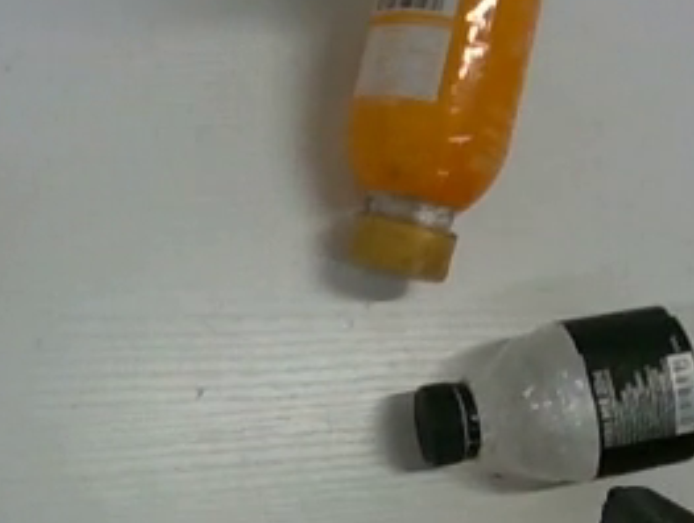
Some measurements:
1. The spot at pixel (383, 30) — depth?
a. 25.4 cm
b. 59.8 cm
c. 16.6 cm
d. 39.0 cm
d.
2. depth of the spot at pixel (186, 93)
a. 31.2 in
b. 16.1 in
b.
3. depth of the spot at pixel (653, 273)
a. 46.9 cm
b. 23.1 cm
a.
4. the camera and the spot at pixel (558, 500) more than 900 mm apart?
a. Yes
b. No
b.
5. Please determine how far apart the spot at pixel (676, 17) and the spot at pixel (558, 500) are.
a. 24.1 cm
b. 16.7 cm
a.
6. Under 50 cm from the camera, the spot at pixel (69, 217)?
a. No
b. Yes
b.
